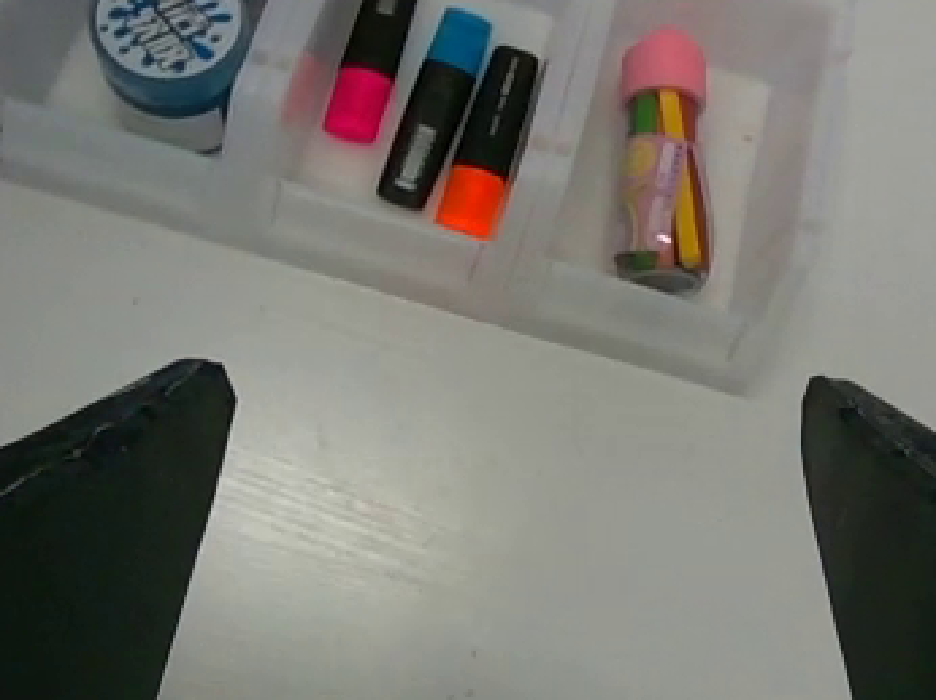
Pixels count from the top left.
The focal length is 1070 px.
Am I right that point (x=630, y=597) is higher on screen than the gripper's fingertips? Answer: no
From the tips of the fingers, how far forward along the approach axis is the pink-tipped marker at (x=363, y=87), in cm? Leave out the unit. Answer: 30.3
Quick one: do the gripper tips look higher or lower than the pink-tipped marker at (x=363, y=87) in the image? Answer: lower
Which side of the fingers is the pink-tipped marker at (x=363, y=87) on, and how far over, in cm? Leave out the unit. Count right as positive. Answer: -8.5
